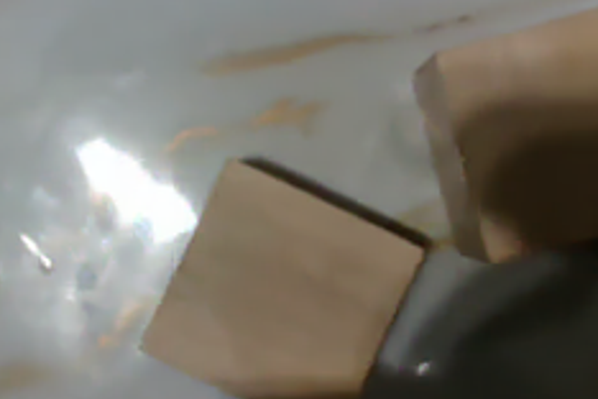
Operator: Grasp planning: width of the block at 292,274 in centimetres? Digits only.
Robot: 4.9
